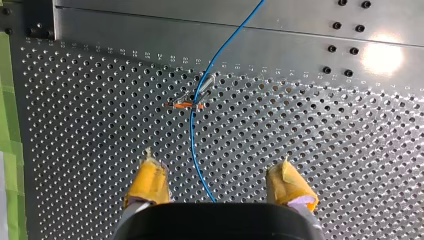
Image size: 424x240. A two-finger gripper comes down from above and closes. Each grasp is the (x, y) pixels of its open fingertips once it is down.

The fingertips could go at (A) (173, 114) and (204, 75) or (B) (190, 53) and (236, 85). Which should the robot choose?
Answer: A

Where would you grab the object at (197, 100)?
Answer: [[171, 82], [212, 116]]

